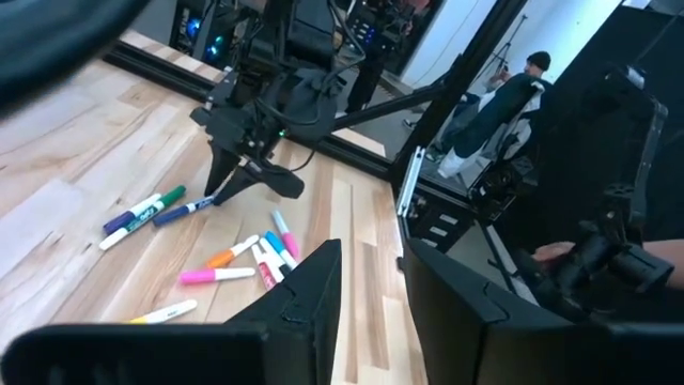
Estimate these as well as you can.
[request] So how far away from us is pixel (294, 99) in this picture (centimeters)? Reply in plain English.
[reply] Relative to the camera, pixel (294, 99) sits at a depth of 39.3 cm.
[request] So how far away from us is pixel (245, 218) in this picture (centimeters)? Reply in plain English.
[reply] Relative to the camera, pixel (245, 218) sits at a depth of 49.6 cm.
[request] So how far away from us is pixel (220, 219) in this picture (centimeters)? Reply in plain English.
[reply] Relative to the camera, pixel (220, 219) sits at a depth of 47.3 cm.
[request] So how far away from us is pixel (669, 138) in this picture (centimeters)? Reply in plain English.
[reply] Relative to the camera, pixel (669, 138) sits at a depth of 183.6 cm.
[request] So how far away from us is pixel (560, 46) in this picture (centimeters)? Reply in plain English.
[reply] Relative to the camera, pixel (560, 46) sits at a depth of 358.3 cm.
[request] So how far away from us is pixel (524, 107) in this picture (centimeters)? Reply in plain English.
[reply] Relative to the camera, pixel (524, 107) sits at a depth of 240.0 cm.
